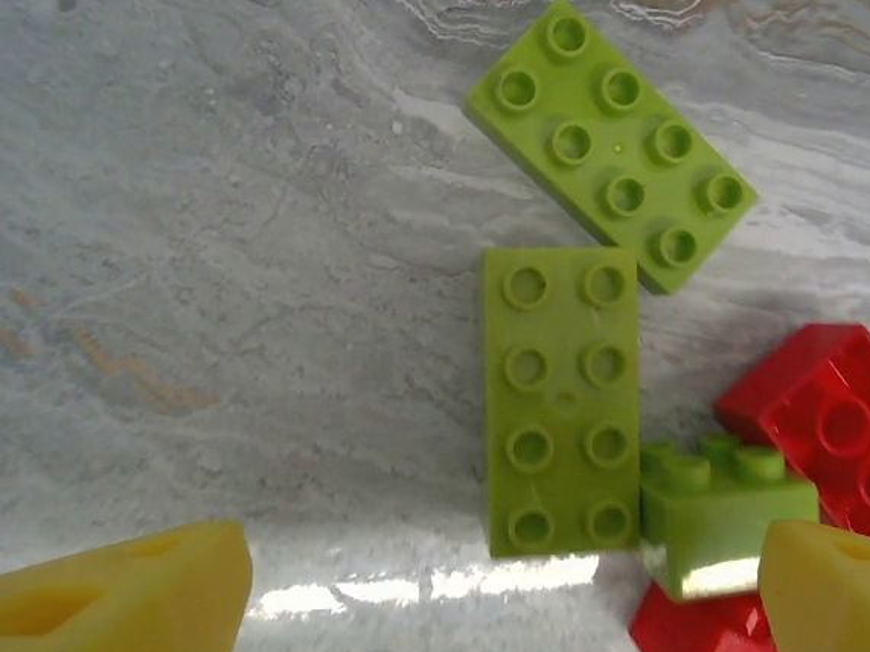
> Looking down from my wrist, is the red plastic brick at (849, 437) off to my left?
no
> What's the fingertip-to-target distance if the target is the lime green eight-stud plastic brick at (559, 399)?
about 3.7 cm
> What distance separates the red plastic brick at (849, 437) from the camera?
about 12.9 cm
